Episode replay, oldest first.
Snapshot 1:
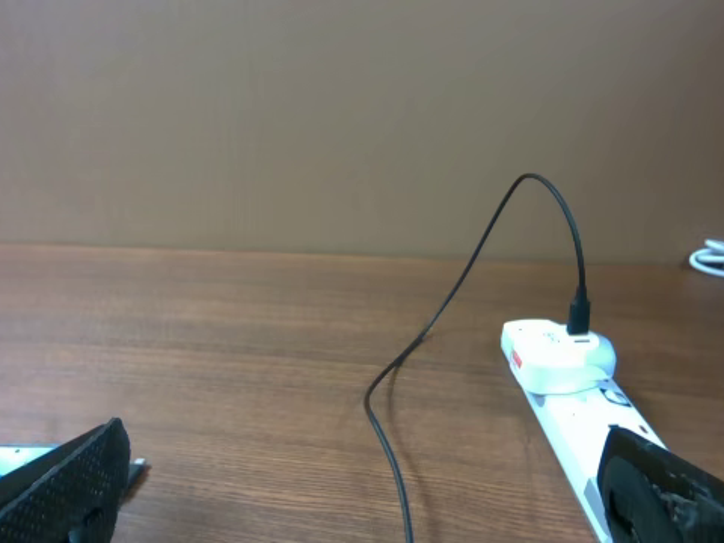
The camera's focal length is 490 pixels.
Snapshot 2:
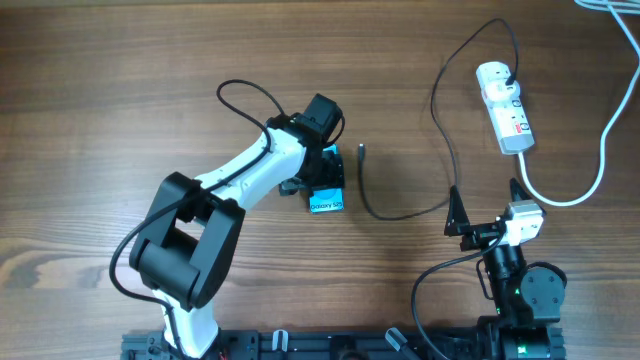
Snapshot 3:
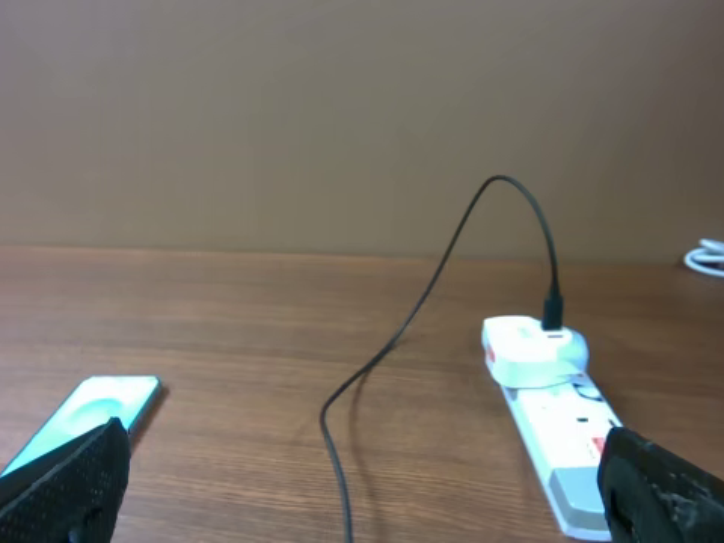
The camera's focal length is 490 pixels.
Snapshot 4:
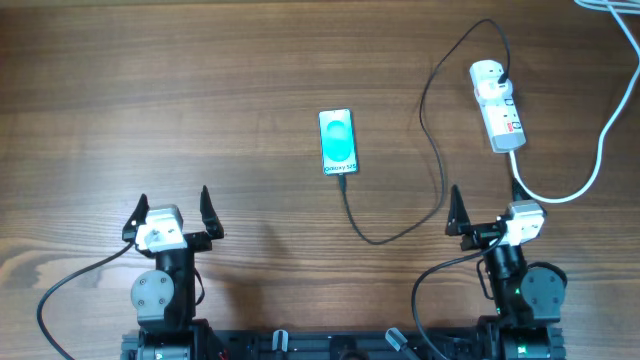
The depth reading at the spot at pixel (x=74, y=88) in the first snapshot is 608 millimetres.
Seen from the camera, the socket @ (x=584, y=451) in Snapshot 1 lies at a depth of 299 millimetres.
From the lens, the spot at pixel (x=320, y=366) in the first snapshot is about 427 millimetres away.
